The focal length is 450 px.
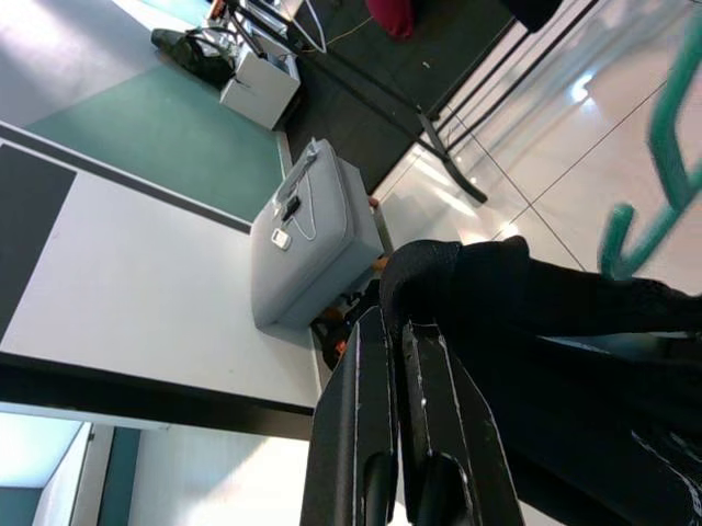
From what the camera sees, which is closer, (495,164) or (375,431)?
(375,431)

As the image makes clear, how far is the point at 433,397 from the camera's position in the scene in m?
0.070

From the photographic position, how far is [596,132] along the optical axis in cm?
106.9

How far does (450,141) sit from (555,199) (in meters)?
0.475

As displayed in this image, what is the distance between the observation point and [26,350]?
98.9cm

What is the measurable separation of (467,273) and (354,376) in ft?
0.126

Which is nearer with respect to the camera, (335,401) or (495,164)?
(335,401)

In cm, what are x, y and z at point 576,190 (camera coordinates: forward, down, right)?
(106.3, -17.0, 53.0)

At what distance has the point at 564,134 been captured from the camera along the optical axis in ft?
3.717

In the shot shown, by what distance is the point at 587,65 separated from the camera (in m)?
1.150

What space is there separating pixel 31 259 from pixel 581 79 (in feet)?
4.912

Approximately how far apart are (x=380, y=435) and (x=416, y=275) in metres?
0.039

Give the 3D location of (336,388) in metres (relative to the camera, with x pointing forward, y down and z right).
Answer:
(0.078, 0.022, -0.003)

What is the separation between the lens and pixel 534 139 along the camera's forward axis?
3.927ft

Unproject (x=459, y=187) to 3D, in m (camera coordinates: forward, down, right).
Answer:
(1.358, -0.223, 0.316)

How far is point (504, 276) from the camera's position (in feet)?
0.341

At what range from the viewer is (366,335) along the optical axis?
0.280 ft

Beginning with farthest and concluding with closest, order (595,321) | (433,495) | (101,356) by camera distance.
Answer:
(101,356), (595,321), (433,495)

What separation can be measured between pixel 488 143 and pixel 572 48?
0.321 meters

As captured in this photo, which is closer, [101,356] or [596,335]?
[596,335]

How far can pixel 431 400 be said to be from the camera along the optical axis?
0.070 m

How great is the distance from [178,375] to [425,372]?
1.206 meters

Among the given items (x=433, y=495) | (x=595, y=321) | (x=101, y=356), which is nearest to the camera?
(x=433, y=495)
